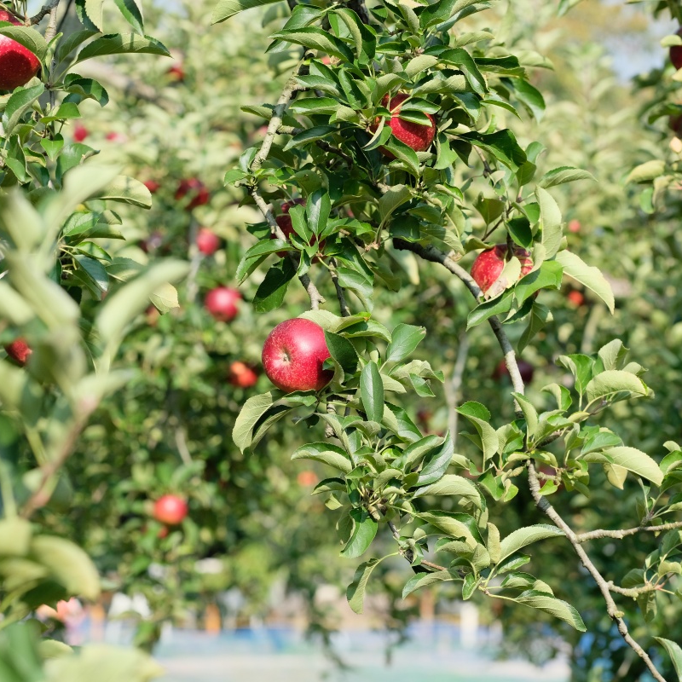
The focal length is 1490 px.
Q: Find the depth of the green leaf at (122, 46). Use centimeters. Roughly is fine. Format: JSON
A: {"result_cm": 152}
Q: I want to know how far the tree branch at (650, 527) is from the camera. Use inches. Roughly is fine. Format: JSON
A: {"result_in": 57}
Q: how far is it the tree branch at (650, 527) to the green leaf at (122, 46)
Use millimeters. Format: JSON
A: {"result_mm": 712}
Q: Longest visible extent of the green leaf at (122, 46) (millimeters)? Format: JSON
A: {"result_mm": 84}
